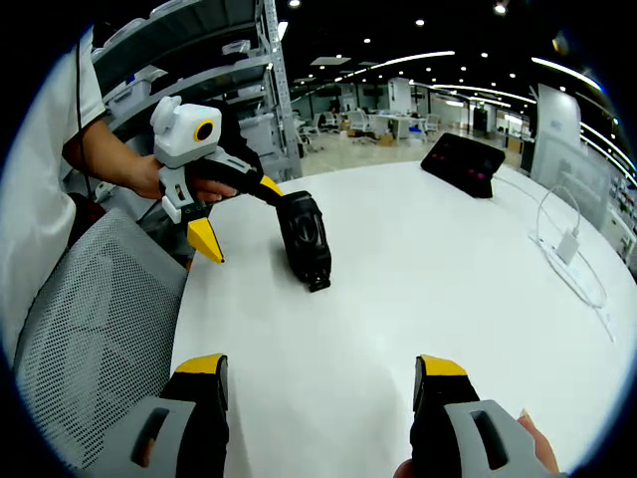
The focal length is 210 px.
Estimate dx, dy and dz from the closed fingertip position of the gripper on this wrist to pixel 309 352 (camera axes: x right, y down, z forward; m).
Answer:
(-0.015, 0.028, 0.049)

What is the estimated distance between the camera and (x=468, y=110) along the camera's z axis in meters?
3.655

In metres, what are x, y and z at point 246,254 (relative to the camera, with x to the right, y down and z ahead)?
(-0.115, 0.003, 0.309)

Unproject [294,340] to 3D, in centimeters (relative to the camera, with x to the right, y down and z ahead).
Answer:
(-2.6, 8.3, 18.7)

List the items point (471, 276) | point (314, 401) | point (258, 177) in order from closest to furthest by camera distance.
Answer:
point (314, 401), point (471, 276), point (258, 177)

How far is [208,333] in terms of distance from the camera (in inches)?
7.87

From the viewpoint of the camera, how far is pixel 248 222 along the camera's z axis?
0.393 m

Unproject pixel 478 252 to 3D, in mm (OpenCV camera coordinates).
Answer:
(220, 0, 237)

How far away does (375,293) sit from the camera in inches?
8.60

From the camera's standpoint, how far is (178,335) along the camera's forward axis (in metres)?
0.198

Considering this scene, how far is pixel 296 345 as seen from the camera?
0.182 meters

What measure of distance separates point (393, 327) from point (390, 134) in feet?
14.666

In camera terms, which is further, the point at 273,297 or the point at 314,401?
the point at 273,297

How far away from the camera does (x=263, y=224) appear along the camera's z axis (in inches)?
14.91

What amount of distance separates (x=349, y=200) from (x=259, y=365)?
1.094 feet

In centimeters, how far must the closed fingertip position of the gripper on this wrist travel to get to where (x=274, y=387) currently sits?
7.1

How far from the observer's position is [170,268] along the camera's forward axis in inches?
10.64

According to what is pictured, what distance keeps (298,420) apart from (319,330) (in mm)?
90

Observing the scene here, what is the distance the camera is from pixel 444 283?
0.691ft

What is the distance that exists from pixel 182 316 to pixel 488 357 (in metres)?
0.346

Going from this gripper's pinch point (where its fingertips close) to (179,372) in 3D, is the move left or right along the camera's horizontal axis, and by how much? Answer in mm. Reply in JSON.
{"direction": "left", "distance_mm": 79}

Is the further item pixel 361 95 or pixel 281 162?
pixel 361 95

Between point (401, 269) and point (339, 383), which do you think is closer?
point (339, 383)

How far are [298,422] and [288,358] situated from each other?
0.200 feet

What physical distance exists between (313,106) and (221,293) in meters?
6.082

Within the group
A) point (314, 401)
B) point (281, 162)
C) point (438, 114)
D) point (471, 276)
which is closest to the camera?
point (314, 401)

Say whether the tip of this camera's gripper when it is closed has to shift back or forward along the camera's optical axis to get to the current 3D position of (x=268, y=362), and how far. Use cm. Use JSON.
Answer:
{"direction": "forward", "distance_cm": 4.3}
